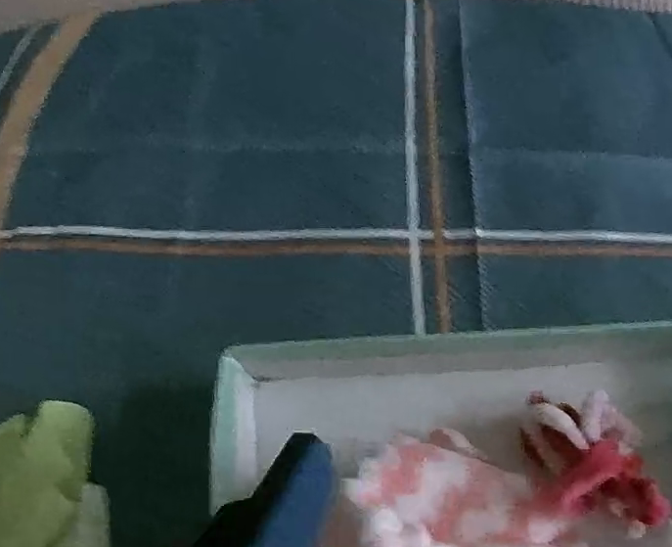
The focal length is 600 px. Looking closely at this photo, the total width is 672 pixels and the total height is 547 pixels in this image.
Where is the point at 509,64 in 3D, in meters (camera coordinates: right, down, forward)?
(0.080, -0.103, 0.271)

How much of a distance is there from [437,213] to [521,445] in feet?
0.317

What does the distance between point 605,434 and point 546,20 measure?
0.732ft

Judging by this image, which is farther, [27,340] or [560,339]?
[27,340]

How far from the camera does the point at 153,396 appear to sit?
215 mm

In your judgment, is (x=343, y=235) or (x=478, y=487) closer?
(x=478, y=487)

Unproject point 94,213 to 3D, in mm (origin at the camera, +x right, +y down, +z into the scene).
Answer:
(-108, -26, 249)

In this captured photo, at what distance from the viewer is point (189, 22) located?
0.304m

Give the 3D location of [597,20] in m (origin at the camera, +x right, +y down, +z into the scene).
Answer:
(0.135, -0.142, 0.287)

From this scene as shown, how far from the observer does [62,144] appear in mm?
269

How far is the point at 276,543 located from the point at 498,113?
0.714ft

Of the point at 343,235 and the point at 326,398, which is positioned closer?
the point at 326,398

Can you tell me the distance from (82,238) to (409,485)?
173mm

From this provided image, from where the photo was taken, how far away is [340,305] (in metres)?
0.222

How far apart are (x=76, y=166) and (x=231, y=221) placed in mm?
88

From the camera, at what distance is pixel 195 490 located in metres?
0.199

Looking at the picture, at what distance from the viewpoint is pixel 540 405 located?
0.577ft

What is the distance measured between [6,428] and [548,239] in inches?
8.72

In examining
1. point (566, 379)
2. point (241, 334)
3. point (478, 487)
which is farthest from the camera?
point (241, 334)

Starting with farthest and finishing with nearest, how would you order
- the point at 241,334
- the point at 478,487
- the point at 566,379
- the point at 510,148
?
1. the point at 510,148
2. the point at 241,334
3. the point at 566,379
4. the point at 478,487

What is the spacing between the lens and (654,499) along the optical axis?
14.9cm

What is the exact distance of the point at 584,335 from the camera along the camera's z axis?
18.1 cm

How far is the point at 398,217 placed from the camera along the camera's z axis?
23.6 cm
